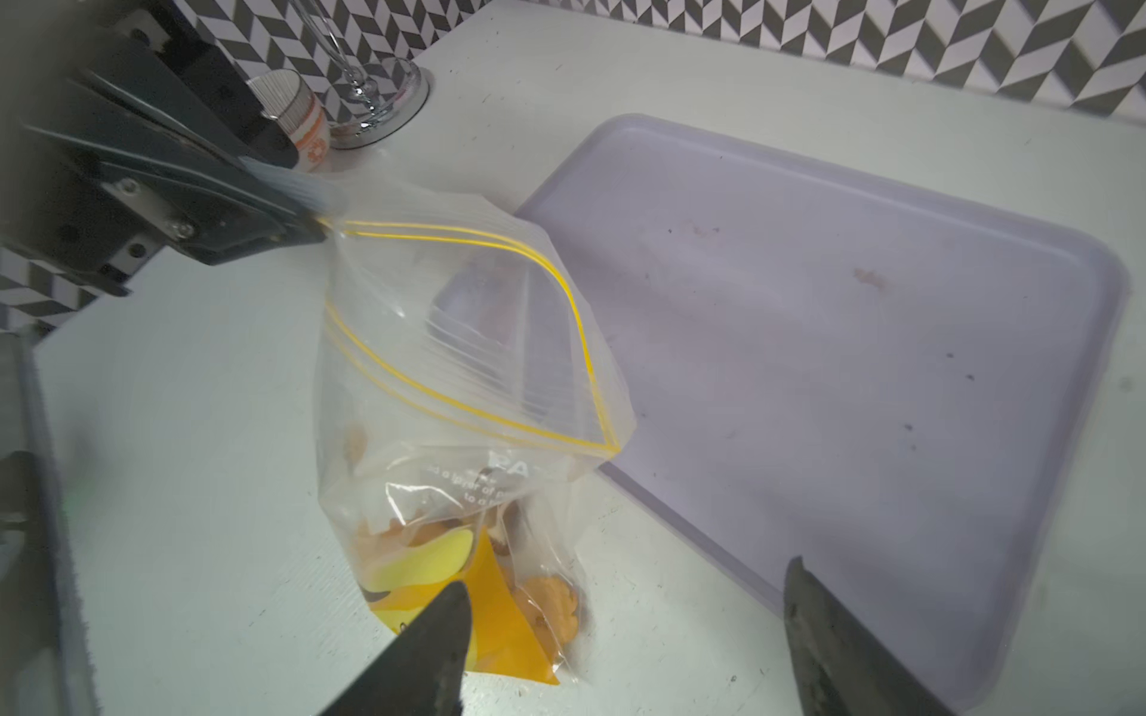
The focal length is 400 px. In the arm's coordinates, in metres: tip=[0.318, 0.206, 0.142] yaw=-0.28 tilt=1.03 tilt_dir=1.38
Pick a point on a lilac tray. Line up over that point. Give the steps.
Lilac tray: pixel (857, 332)
Spot straight below the gripper: (633, 620)
Offset right in the image: about 0.149 m
Offset up in the image: about 0.146 m
Image right, in the arm's axes = (cos(yaw), sin(yaw)) = (cos(-0.28), sin(-0.28)) = (0.961, -0.276)
Image up, in the arm's axes = (-sin(yaw), cos(yaw)) = (0.276, 0.961)
Move = offset right * image right + offset up * image up = 0.149 * (0.961, -0.276) + 0.146 * (0.276, 0.961) = (0.183, 0.099) m
Goal = tip + move = (0.318, 0.206) + (0.183, 0.099) = (0.501, 0.305) m
Length of the move = sqrt(0.183^2 + 0.099^2) = 0.208 m
Lined up to begin with (within 0.02 m)? 0.208 >= 0.02, so no
